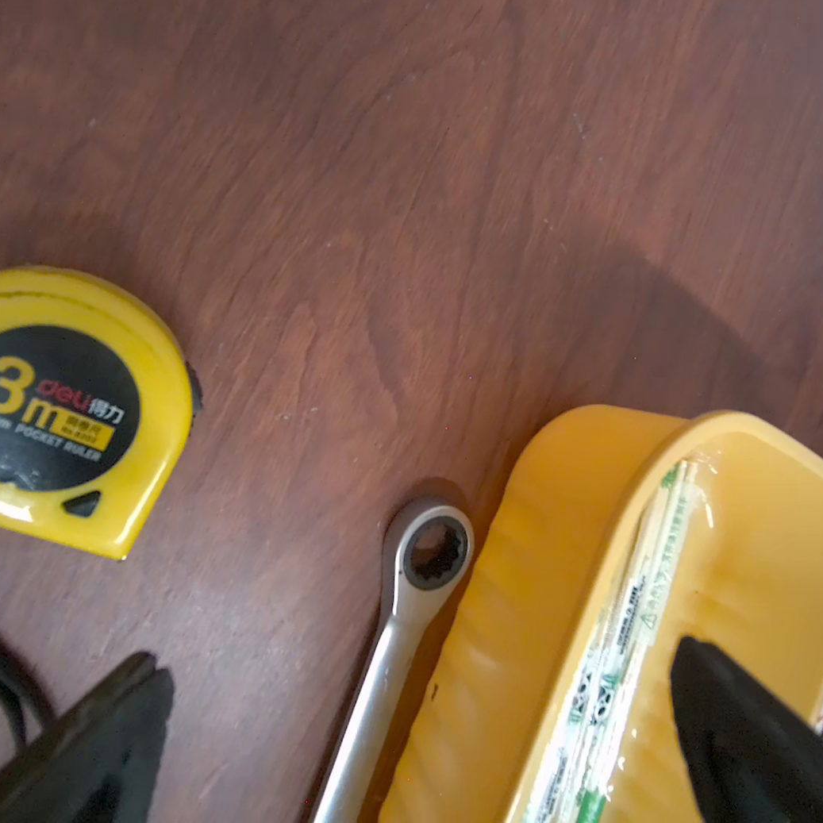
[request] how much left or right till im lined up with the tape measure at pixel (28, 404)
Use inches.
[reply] Roughly 3.3 in to the left for the tape measure at pixel (28, 404).
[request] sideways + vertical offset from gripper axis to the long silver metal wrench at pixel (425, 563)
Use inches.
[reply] The alignment correction needed for the long silver metal wrench at pixel (425, 563) in the gripper frame is 0.1 in to the left and 2.5 in down.
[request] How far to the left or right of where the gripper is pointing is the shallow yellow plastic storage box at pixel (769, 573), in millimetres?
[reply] Roughly 147 mm to the right.
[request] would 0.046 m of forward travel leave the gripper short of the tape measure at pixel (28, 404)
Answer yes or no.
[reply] No
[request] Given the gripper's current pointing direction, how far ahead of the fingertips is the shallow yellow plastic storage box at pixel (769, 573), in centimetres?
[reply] The shallow yellow plastic storage box at pixel (769, 573): 10.3 cm.
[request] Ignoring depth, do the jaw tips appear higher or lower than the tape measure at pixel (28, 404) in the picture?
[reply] In the picture, the jaw tips appear lower than the tape measure at pixel (28, 404).
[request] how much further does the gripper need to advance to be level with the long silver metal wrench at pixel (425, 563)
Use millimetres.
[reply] About 79 mm.
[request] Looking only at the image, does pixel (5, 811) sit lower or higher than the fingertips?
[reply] Pixel (5, 811) is lower in the image.
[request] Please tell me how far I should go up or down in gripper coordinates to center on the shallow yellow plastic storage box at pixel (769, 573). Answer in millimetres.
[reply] The up/down move of the end effector in its own frame that lines it up with the shallow yellow plastic storage box at pixel (769, 573) is 95 mm down.
